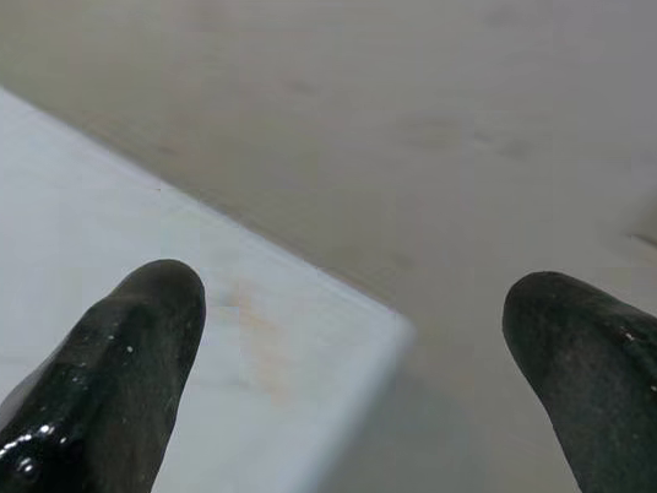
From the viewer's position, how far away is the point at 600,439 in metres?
0.07

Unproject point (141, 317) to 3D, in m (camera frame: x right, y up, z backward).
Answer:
(-0.028, -0.010, -0.074)

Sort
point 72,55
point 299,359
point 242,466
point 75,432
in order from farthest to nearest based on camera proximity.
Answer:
point 72,55 → point 299,359 → point 242,466 → point 75,432

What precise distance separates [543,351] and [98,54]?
92.7 cm

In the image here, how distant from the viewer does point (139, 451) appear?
0.07 meters

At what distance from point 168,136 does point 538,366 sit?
823 mm

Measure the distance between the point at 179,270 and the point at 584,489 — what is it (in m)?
0.08

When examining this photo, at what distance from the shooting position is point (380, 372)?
15.63 inches

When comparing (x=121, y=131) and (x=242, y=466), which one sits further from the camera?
(x=121, y=131)

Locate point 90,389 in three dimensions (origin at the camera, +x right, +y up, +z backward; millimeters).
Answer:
(-29, -17, -60)

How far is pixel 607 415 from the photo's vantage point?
7.3 centimetres

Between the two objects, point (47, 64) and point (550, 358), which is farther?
point (47, 64)

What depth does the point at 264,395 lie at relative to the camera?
32.3 centimetres

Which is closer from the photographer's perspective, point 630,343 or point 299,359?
point 630,343

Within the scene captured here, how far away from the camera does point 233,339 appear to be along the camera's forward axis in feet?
1.19

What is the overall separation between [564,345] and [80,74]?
3.146 ft

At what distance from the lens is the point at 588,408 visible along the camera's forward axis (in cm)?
7.7

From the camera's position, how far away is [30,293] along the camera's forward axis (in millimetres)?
324

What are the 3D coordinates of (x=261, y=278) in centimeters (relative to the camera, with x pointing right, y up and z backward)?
(-5.9, -2.9, -44.9)

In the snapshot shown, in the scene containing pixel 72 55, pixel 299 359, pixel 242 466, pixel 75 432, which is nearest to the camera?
pixel 75 432

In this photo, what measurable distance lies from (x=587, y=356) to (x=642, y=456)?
0.02 metres

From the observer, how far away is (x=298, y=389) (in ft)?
1.12

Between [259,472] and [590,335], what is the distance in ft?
0.77
